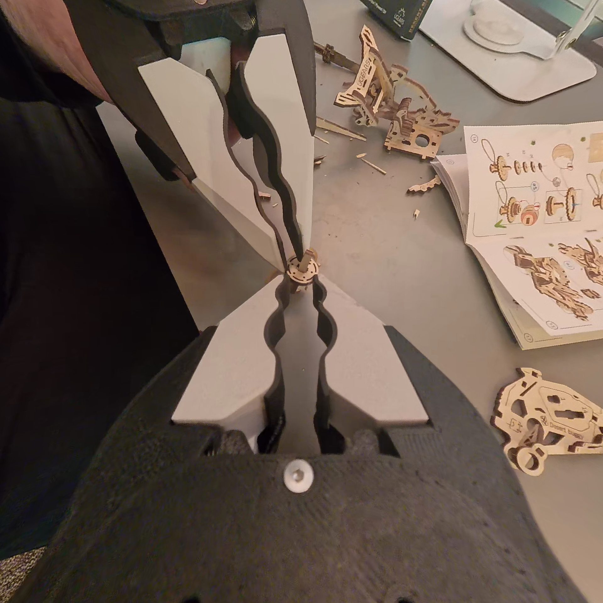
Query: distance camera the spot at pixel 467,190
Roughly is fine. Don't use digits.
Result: twenty-one centimetres
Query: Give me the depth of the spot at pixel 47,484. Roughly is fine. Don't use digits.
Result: sixteen centimetres
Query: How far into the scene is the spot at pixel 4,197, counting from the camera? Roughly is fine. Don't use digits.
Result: nineteen centimetres
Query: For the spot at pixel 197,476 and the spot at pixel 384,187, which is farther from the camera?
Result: the spot at pixel 384,187
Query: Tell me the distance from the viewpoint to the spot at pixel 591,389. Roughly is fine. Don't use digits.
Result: seventeen centimetres
